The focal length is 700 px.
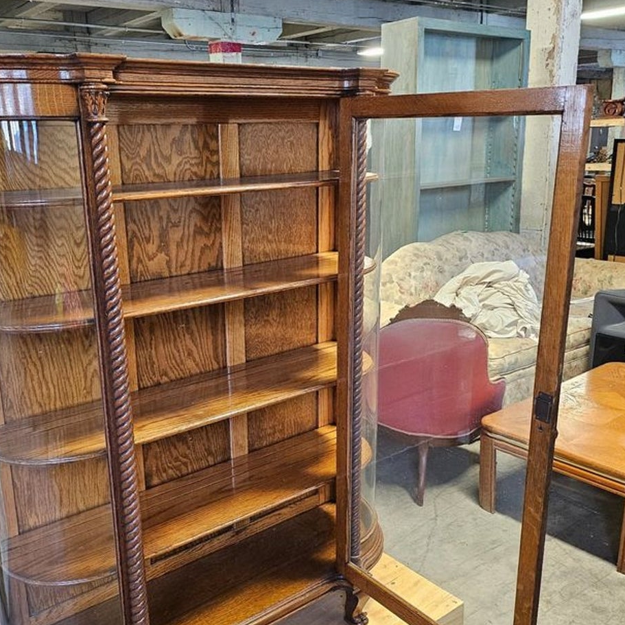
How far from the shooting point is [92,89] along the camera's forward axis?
1.29m

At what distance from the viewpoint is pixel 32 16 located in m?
6.91

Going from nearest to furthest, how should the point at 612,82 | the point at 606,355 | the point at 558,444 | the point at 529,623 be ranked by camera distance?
1. the point at 529,623
2. the point at 558,444
3. the point at 606,355
4. the point at 612,82

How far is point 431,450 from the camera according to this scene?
2747 millimetres

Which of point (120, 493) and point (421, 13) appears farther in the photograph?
point (421, 13)

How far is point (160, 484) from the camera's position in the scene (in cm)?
189

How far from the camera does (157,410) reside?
168cm

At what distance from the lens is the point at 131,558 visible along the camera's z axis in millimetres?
1511

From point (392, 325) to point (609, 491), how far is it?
3.81 ft

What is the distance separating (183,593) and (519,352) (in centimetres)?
106

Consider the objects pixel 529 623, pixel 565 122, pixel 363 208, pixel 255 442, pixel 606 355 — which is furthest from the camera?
pixel 606 355

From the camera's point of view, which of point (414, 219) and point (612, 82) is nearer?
point (414, 219)

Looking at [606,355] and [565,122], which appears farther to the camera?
[606,355]

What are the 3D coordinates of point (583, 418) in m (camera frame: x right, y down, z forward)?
(1.09, 0.43, 2.91)

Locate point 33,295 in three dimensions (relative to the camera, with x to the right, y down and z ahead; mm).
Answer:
(-603, -37, 1484)

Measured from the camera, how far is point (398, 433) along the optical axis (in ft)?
8.43

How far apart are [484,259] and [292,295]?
0.69m

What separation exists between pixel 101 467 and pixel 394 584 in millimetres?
1023

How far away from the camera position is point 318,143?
2030mm

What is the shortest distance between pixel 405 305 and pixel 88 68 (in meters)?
1.53

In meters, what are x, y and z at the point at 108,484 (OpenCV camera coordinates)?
(-0.46, 0.39, 1.55)

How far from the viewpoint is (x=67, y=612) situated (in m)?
1.59

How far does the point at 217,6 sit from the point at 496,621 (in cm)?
503
